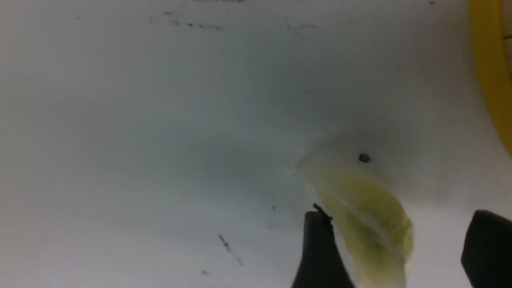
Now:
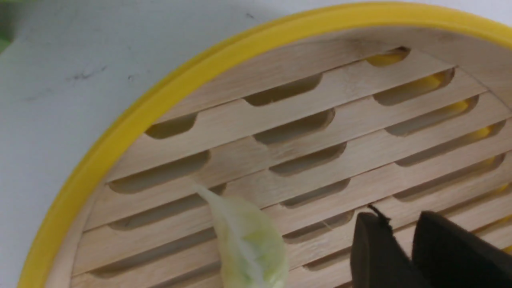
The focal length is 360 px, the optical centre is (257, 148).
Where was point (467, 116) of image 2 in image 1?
out of view
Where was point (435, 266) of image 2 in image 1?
on the gripper
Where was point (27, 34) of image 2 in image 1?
out of view
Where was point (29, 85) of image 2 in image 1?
out of view
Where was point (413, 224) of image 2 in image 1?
on the gripper
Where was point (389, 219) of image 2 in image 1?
on the gripper
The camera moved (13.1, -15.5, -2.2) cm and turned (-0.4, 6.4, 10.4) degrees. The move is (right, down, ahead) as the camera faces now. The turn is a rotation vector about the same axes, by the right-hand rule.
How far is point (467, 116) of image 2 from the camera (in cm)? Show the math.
Same point in image 1: out of view, so can't triangulate
Depth ≈ 15.1 cm
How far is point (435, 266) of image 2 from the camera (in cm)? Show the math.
Same point in image 1: it moves with the camera, so can't triangulate
Depth ≈ 10.4 cm
